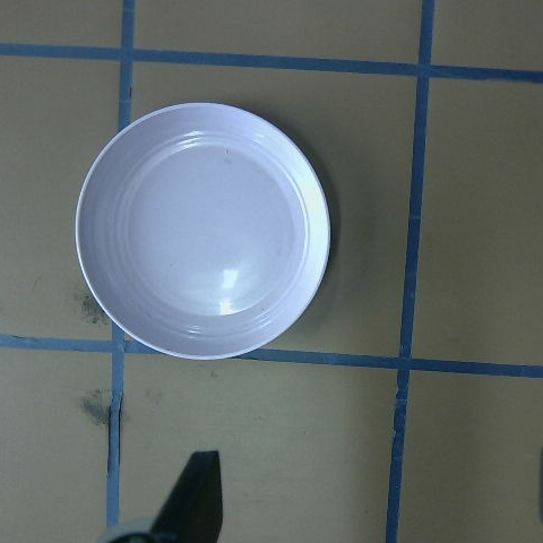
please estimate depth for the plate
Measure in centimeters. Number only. 43.3
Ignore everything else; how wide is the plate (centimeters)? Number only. 20.1
